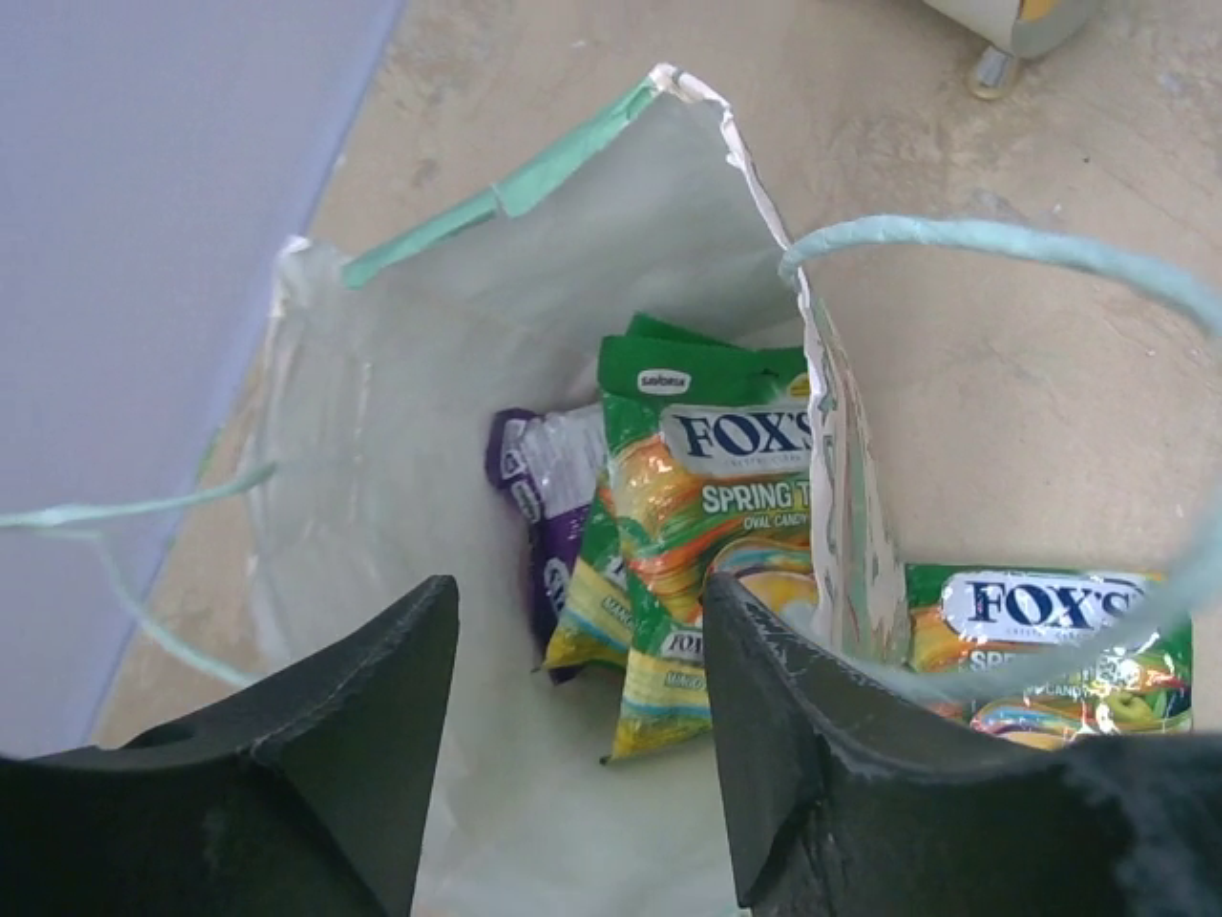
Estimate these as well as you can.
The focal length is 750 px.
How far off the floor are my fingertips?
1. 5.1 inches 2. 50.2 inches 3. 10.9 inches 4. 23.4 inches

3

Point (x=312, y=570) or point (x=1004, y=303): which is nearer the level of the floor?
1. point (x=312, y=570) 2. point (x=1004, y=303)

2

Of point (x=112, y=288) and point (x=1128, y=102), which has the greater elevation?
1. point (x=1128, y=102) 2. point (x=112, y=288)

2

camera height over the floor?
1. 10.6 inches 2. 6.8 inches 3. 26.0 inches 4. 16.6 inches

4

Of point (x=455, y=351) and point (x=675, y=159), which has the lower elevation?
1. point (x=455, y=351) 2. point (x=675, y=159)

1

